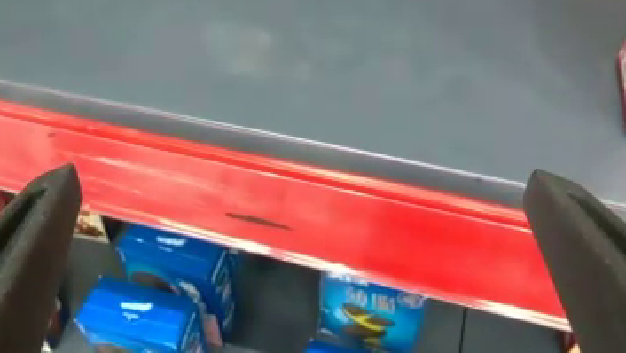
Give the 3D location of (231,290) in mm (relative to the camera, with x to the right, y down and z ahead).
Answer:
(-82, 113, 569)

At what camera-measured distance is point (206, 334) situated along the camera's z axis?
0.547 meters

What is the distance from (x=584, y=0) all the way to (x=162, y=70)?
193mm

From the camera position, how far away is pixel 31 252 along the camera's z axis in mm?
91

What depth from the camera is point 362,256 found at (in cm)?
22.3

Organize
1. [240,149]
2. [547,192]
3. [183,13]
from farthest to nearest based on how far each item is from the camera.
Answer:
[183,13] > [240,149] > [547,192]

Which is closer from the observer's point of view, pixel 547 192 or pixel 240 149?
pixel 547 192

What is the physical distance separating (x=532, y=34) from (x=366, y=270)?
12.7 cm

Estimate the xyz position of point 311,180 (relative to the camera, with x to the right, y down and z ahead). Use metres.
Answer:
(-0.001, 0.002, 0.214)

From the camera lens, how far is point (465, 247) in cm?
21.2

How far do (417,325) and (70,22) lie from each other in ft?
1.294

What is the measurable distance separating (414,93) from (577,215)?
13.4cm

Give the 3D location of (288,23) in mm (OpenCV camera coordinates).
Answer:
(-12, -69, 266)

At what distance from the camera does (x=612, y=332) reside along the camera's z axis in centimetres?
9.5

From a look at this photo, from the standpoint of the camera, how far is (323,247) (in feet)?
0.742

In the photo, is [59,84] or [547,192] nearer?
[547,192]

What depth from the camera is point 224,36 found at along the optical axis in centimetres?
26.0

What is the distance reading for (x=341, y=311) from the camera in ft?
1.788

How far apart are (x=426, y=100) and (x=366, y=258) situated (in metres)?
0.066

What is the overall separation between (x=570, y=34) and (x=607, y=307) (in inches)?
7.66

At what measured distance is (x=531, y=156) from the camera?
0.705 ft

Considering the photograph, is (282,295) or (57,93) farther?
(282,295)

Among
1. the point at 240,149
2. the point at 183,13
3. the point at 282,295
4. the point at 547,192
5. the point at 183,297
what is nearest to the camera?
the point at 547,192
